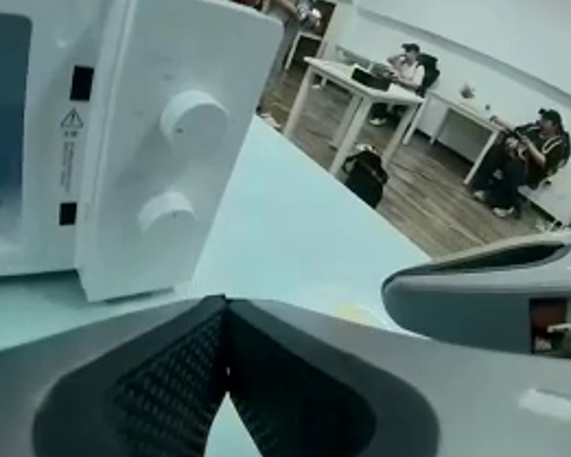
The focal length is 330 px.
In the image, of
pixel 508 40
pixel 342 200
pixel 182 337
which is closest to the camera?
pixel 182 337

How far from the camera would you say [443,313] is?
0.15 meters

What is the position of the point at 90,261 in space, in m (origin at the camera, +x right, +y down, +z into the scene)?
(-0.137, 0.029, 0.215)

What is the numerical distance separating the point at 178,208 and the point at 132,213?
0.03 metres

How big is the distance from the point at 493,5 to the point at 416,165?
2.54m

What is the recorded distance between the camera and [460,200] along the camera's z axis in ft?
10.48

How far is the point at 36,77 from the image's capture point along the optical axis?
13.1 cm

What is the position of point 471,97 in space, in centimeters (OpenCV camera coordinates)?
(250.1, -157.5, 389.9)

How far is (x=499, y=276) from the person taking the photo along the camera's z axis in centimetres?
13.4

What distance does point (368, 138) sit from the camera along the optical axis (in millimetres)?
3586

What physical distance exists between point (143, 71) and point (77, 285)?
209mm

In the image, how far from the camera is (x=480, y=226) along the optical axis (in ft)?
9.39

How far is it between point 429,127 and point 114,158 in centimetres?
484.1

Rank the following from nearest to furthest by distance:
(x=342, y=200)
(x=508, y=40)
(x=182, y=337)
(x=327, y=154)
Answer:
1. (x=182, y=337)
2. (x=342, y=200)
3. (x=327, y=154)
4. (x=508, y=40)

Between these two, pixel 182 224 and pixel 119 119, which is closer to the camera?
pixel 119 119

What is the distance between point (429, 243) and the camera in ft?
7.71

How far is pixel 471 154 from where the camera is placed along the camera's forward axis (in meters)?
4.09

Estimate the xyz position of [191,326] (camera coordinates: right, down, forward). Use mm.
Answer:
(-26, 29, 94)

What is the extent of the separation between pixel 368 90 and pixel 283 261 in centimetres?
174.4

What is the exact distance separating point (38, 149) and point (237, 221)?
0.28 meters

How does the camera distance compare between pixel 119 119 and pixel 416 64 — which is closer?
pixel 119 119

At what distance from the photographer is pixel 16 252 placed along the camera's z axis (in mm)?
203

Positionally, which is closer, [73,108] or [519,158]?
[73,108]
